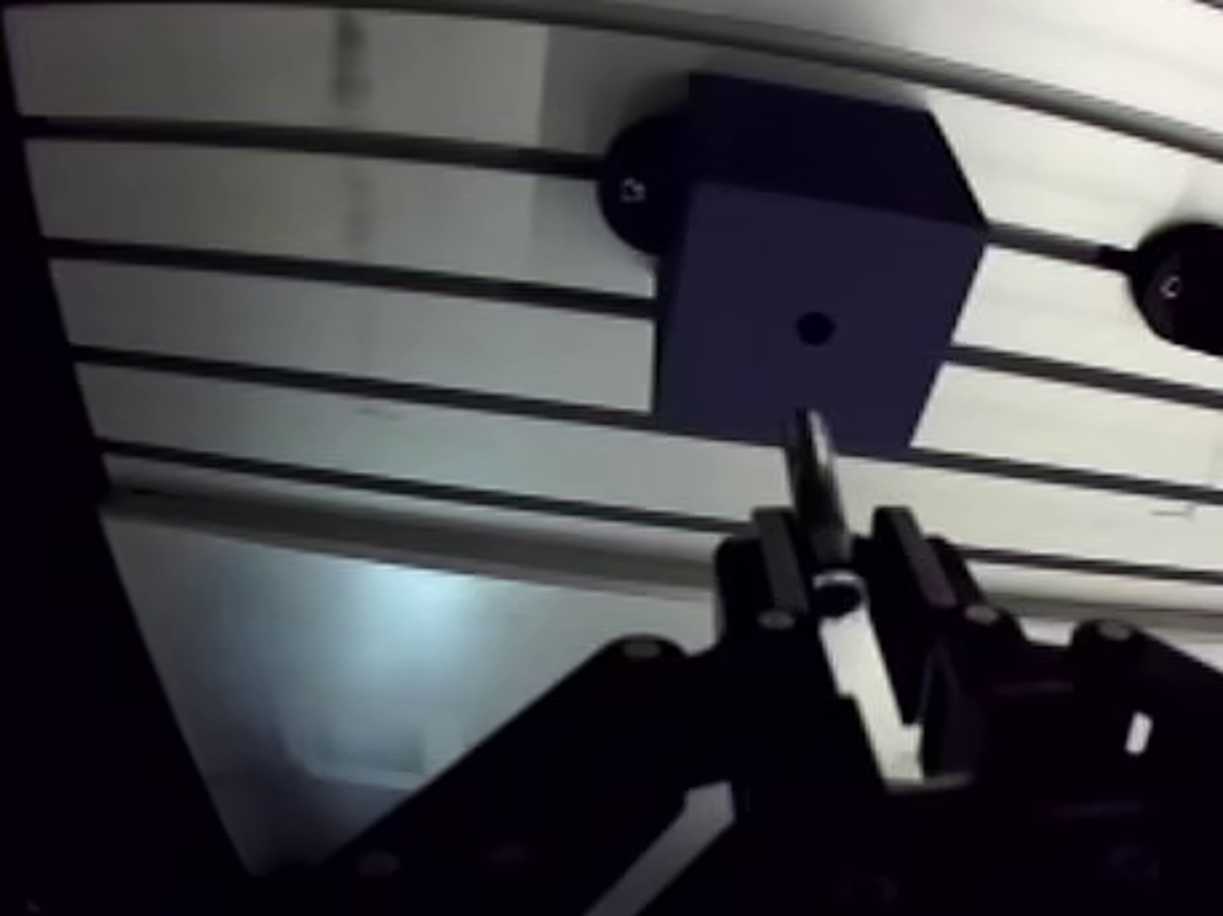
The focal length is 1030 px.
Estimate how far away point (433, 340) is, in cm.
35.3
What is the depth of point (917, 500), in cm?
39.8
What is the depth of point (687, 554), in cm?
42.5
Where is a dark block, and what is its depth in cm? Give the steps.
Location: (823, 257)
Opposite edges: (668, 250), (966, 292)
Size in pixels = sqrt((966 - 668)^2 + (292 - 250)^2) = 301 px
True size ≈ 7.6 cm
Distance from the camera = focal length * true size / size in pixels = 1030 * 7.6 / 301 = 26.0 cm
